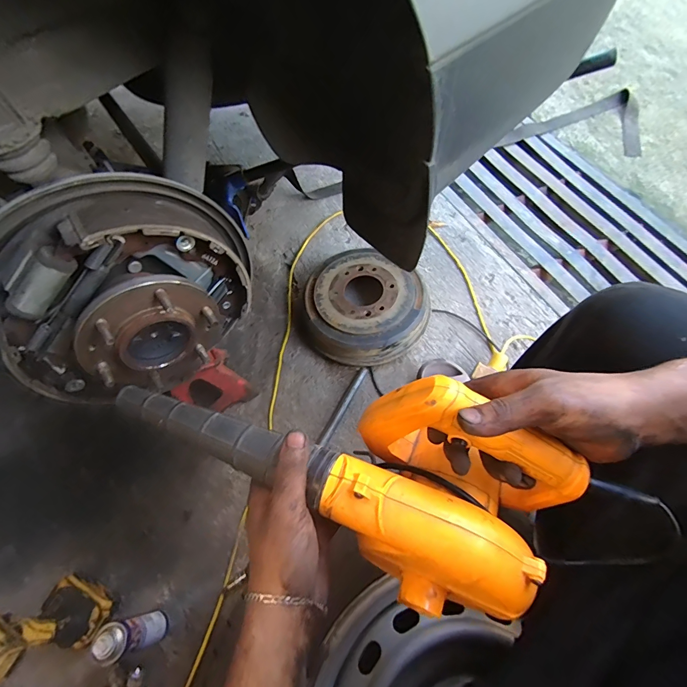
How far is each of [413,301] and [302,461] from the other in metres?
0.657

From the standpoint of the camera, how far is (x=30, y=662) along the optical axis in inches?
24.88

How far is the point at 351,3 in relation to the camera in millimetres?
462

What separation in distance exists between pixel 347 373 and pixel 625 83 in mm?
1654

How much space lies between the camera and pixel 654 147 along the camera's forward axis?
1261 mm

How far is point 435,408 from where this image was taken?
26.0cm

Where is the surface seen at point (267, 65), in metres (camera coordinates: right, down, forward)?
(-0.119, -0.434, 0.568)

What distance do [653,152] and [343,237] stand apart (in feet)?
3.713

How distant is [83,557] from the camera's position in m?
0.730

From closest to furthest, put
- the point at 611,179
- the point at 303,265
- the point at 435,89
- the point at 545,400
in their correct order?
the point at 545,400 < the point at 435,89 < the point at 303,265 < the point at 611,179

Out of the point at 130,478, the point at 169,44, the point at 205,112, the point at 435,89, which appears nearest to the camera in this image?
the point at 435,89

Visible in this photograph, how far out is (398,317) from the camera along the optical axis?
857 millimetres

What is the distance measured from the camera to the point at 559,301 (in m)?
0.931

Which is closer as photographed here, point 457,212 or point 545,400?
point 545,400

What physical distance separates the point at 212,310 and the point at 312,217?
75.1cm

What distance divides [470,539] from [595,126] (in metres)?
1.608

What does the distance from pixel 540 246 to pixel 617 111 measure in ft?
2.639

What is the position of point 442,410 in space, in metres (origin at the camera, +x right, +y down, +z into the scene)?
(0.070, 0.048, 0.258)

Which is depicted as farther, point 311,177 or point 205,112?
point 311,177

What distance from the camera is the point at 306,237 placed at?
3.639ft

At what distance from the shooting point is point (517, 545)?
26.2cm

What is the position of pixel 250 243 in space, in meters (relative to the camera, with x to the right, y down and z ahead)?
(-0.283, -0.303, 1.106)

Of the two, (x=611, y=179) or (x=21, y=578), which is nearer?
(x=21, y=578)
